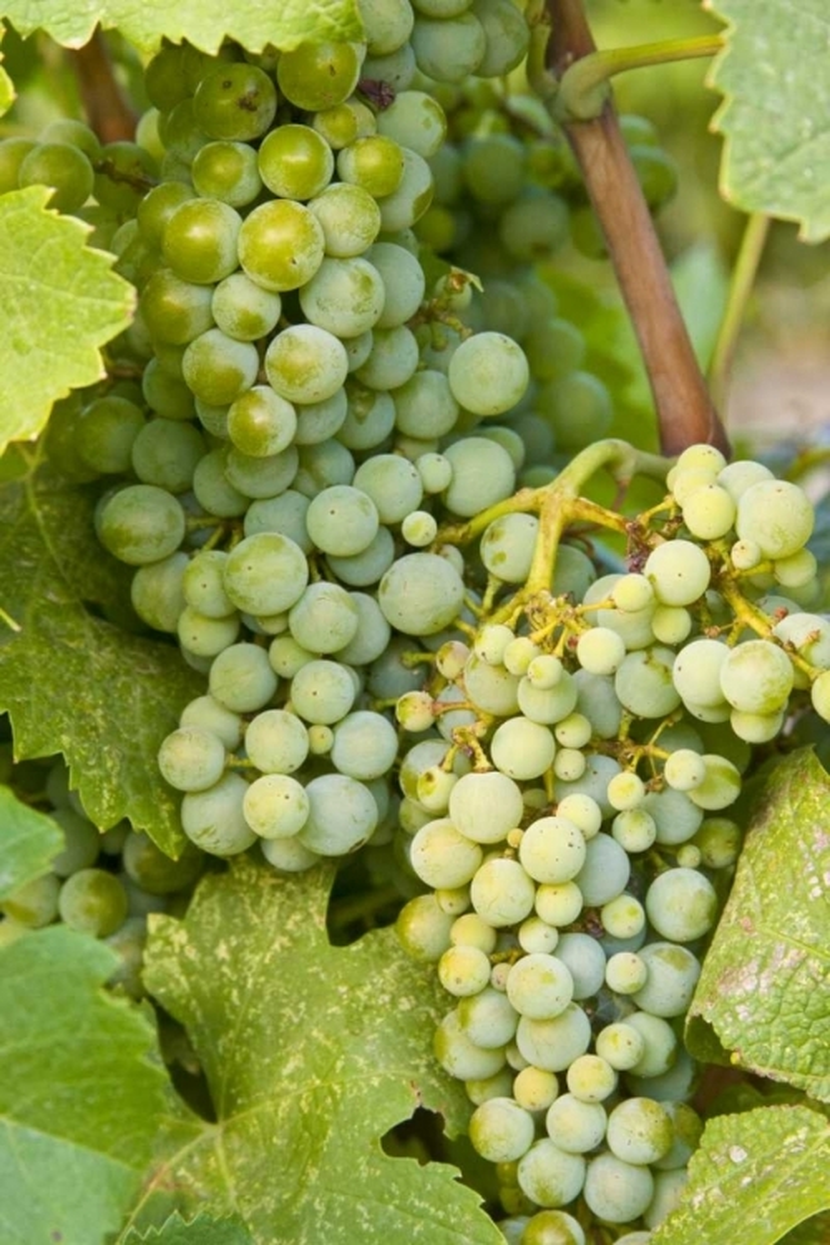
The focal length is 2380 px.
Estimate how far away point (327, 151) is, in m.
0.367
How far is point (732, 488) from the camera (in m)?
0.370
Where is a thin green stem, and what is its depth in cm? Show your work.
Pixel: (737, 304)
Endpoints: (716, 404), (761, 213)
Size in the image = √((761 − 716)² + (404 − 213)²) = 196 px
Physical size ≈ 3.9 cm
Depth = focal length × physical size ÷ size in the image = 2380 × 3.9 ÷ 196 = 47.4 cm
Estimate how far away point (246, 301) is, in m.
0.366
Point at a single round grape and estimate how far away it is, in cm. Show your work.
Pixel: (281, 244)
Endpoints: (278, 291), (284, 200)
Size in the image = √((284 − 278)² + (291 − 200)²) = 91 px
Physical size ≈ 1.4 cm
Depth = focal length × physical size ÷ size in the image = 2380 × 1.4 ÷ 91 = 36.6 cm
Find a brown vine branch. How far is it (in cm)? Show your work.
Pixel: (102, 92)
Endpoints: (87, 43), (118, 140)
Size in the image = √((118 − 87)² + (140 − 43)²) = 102 px
Physical size ≈ 2.0 cm
Depth = focal length × physical size ÷ size in the image = 2380 × 2.0 ÷ 102 = 46.7 cm
